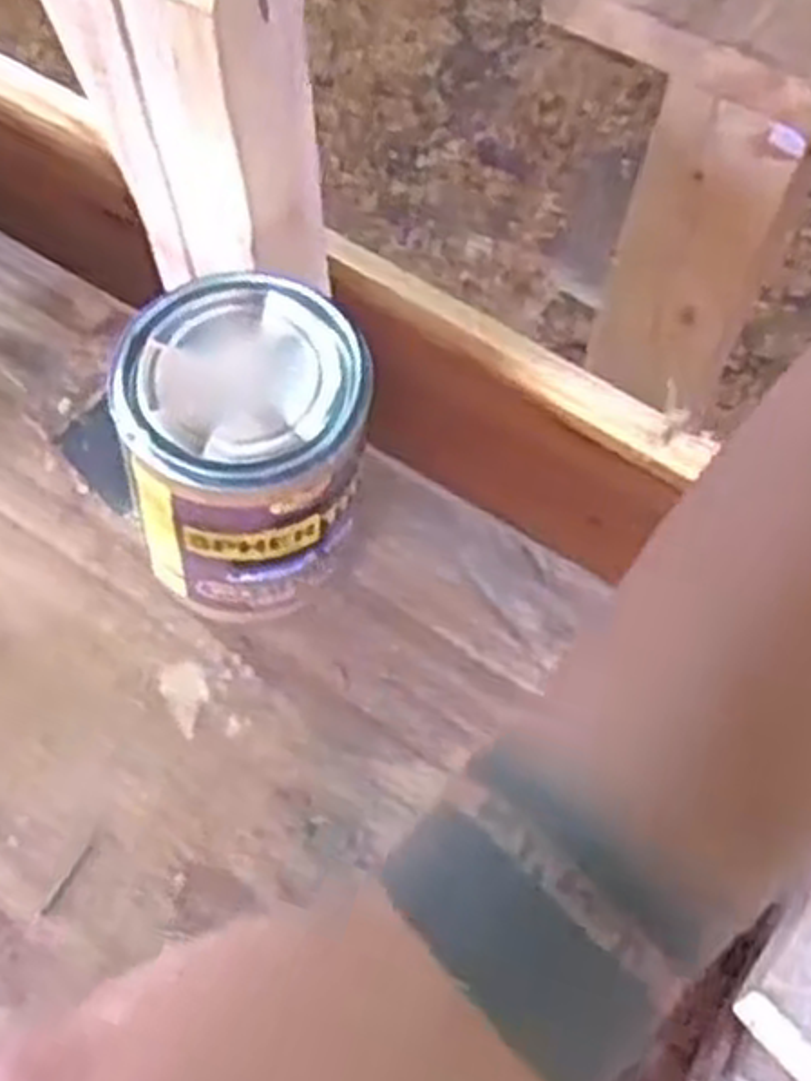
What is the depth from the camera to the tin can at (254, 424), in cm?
58.6
